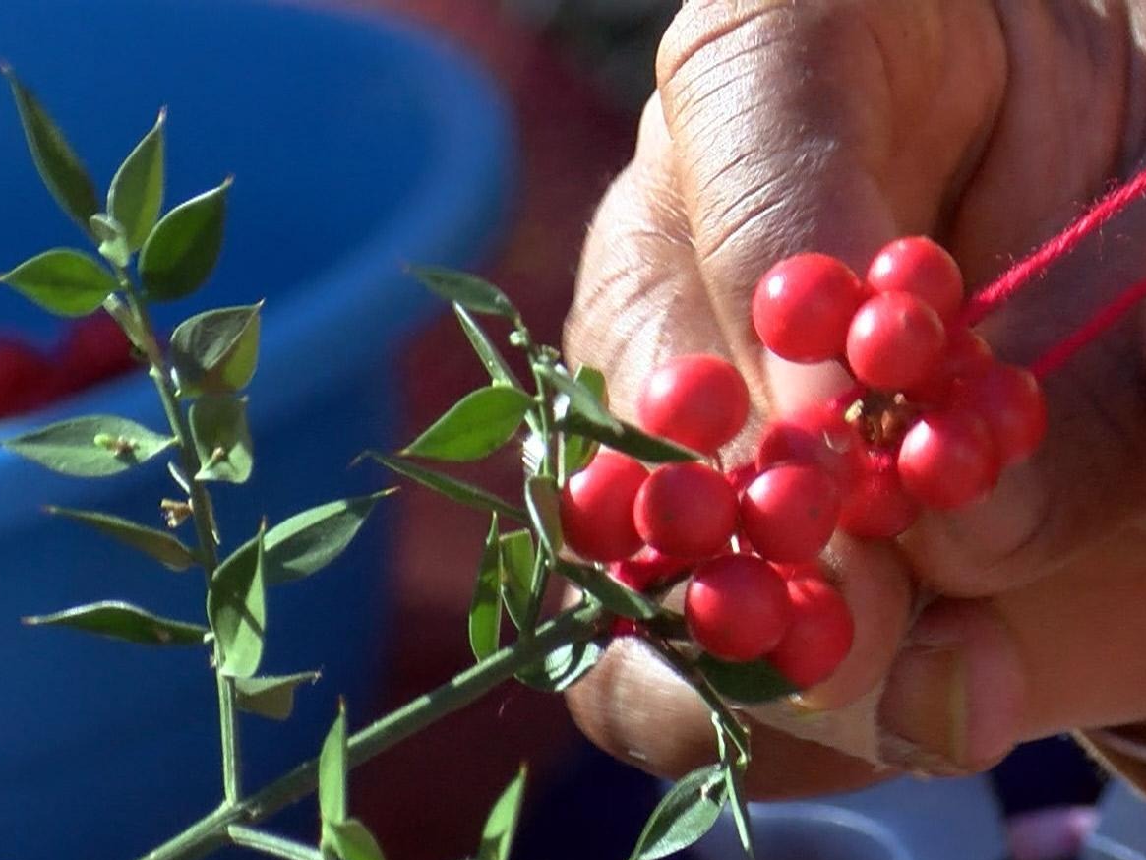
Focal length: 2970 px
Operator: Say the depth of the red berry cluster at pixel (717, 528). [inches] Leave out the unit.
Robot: 11.0
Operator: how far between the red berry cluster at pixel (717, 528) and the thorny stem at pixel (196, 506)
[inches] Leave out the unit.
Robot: 1.9
